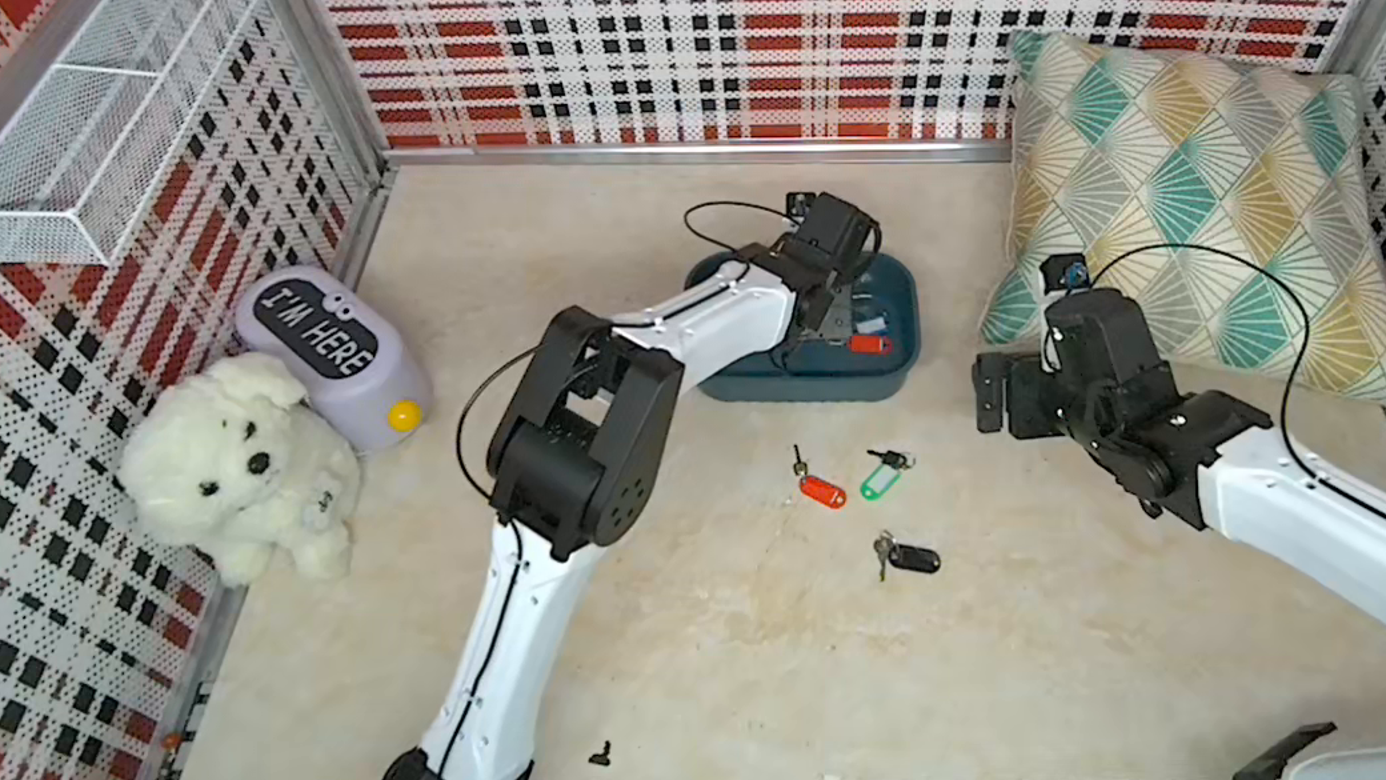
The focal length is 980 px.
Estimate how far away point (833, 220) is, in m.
0.853
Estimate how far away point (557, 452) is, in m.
0.605
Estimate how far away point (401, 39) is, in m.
1.163
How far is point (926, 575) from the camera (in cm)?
90.0
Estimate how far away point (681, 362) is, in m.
0.627
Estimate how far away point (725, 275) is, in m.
0.751
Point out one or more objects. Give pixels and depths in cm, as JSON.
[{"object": "black key with green tag", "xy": [881, 479], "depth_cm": 95.7}, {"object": "purple clock with yellow knob", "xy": [345, 359], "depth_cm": 92.2}]
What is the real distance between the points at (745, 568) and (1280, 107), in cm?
73.1
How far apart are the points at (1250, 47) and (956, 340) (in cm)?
51.2
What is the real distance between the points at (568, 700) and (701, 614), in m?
0.131
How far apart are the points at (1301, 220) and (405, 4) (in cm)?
99.4
